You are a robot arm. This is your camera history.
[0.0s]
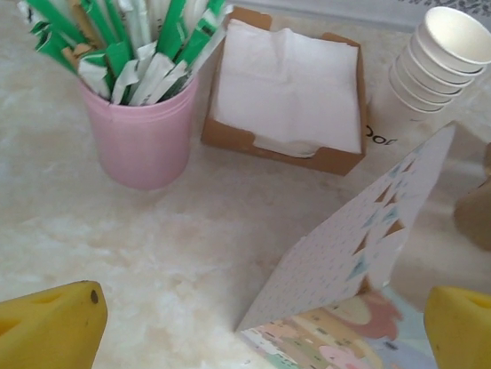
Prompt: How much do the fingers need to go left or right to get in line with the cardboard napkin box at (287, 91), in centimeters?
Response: right: 2.8

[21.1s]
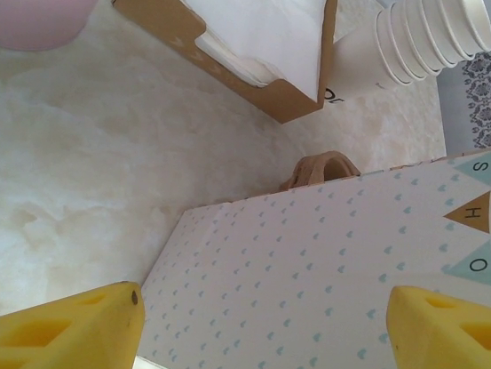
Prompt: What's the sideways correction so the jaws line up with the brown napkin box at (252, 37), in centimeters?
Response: left: 1.3

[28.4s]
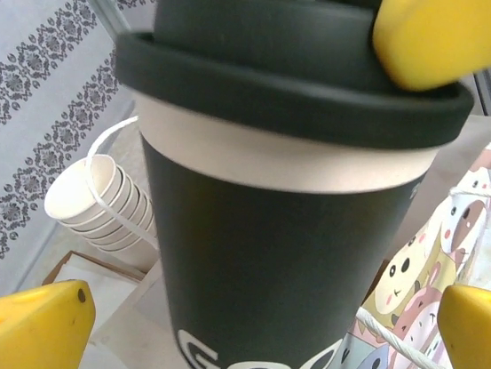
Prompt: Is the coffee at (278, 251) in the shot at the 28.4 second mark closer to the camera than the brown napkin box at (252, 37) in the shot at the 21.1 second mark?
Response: Yes

